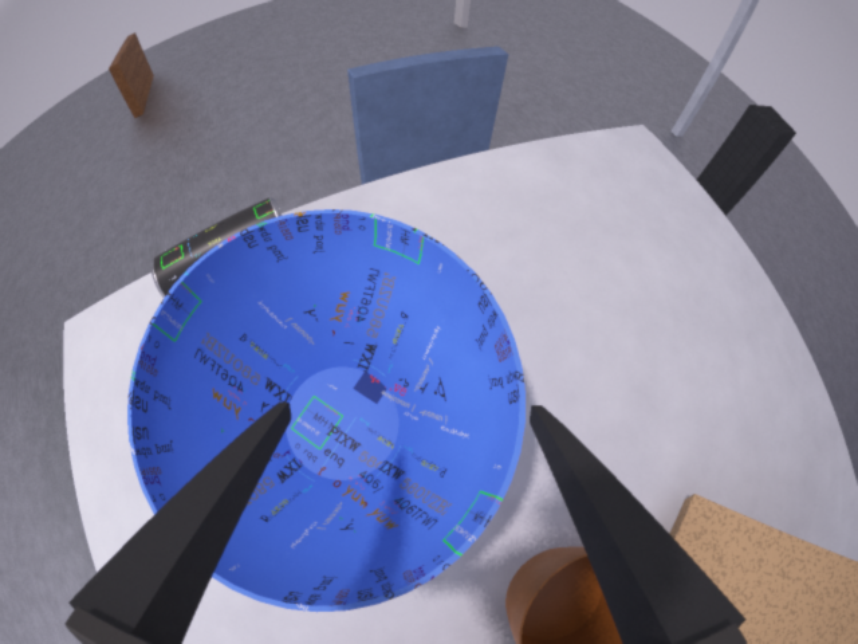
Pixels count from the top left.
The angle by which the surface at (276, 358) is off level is 51°.
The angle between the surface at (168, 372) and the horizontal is 72°.
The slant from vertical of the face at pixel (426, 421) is 39°.
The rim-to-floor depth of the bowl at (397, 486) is 11 cm.
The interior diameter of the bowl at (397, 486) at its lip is 22 cm.
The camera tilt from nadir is 24°.
